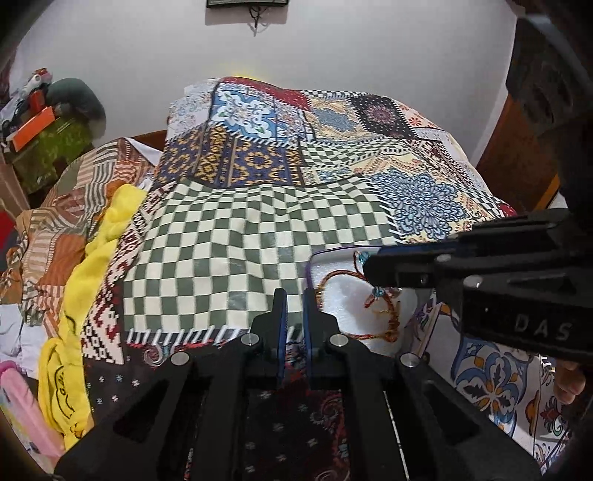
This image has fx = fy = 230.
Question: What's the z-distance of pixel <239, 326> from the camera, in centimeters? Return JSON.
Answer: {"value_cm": 15}

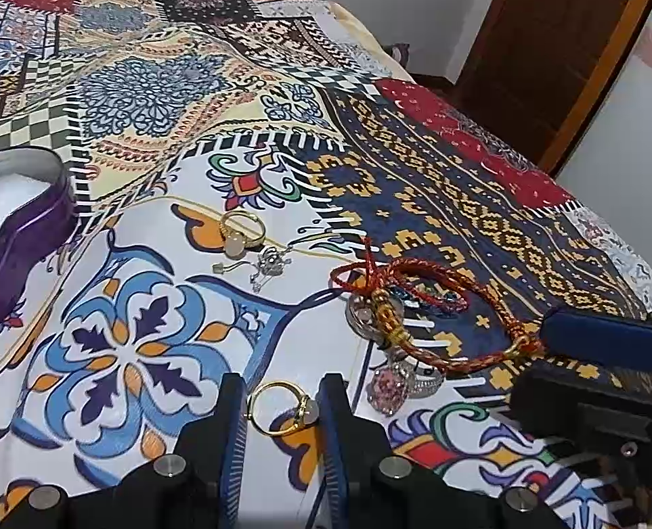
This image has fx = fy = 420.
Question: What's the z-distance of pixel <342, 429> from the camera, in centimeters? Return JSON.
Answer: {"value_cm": 9}

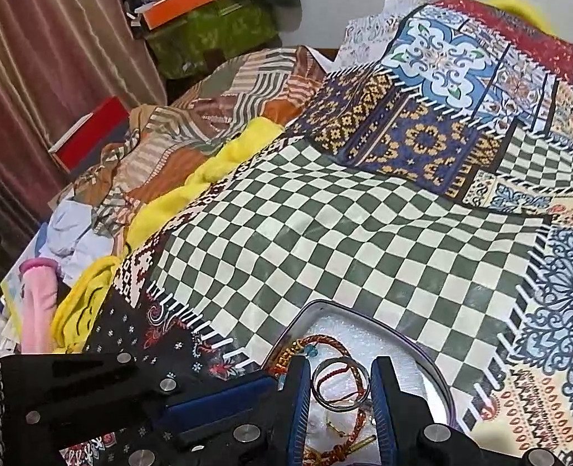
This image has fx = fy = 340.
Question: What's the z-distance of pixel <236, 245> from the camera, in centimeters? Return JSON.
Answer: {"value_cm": 25}

